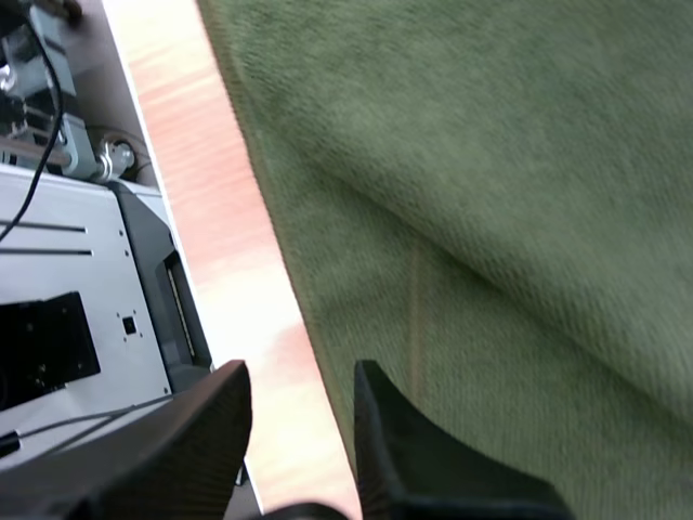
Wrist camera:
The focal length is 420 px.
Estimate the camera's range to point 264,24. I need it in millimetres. 173 mm.
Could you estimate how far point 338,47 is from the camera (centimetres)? 16.6 cm.
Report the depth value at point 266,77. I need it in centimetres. 17.3 cm.
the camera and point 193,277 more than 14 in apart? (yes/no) No.
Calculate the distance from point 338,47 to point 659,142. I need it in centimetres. 12.4 cm.
